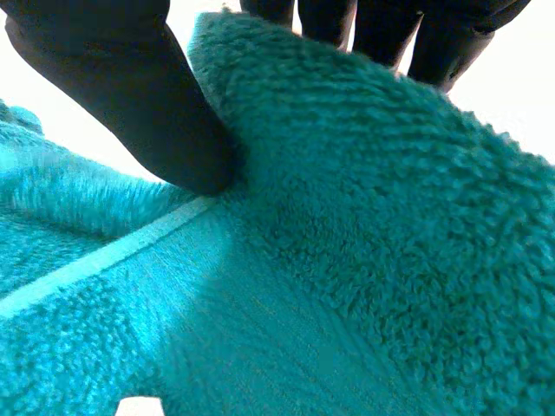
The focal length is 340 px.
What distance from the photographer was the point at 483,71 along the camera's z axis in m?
0.494

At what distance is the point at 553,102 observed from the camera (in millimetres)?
460
